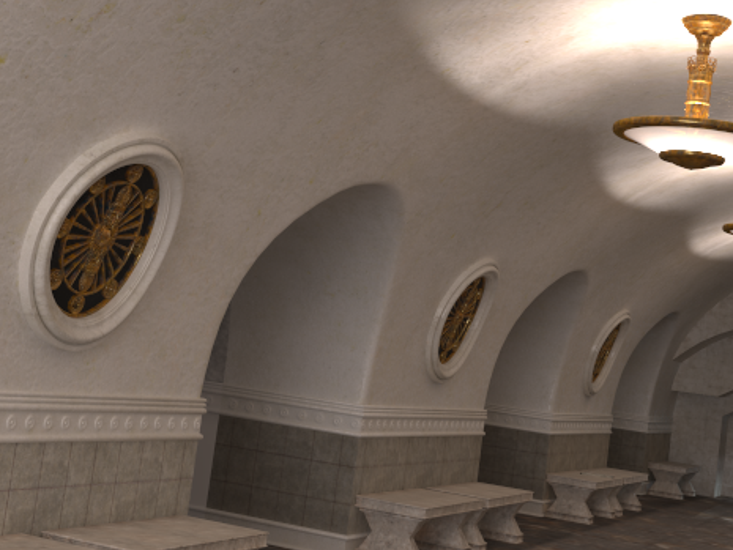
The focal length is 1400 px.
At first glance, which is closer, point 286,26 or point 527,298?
point 286,26

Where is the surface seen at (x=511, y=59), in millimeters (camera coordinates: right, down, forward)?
(957, -1426, 9185)

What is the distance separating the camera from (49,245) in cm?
684

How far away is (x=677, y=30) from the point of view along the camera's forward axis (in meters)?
9.10

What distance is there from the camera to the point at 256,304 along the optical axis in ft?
38.5

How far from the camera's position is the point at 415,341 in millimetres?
12151

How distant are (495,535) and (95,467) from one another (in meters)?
6.89

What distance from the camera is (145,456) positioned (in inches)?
327

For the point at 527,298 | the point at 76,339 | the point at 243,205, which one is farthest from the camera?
the point at 527,298

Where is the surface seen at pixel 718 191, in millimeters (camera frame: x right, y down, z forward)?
(3775, -903, 15095)

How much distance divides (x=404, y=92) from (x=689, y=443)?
55.0ft

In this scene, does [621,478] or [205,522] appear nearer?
[205,522]

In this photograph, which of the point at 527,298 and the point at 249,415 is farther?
the point at 527,298

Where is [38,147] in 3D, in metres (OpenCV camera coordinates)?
(-1.56, -0.61, 6.58)

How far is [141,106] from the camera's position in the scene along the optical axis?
23.1 ft

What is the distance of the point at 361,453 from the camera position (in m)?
11.4

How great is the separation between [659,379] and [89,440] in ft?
53.1

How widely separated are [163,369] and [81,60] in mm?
2511

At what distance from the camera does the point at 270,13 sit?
281 inches

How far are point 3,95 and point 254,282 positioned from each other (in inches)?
222

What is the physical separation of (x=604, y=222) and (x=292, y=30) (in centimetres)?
766

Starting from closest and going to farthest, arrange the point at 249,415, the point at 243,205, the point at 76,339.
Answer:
the point at 76,339 < the point at 243,205 < the point at 249,415

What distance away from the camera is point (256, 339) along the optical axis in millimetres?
11779
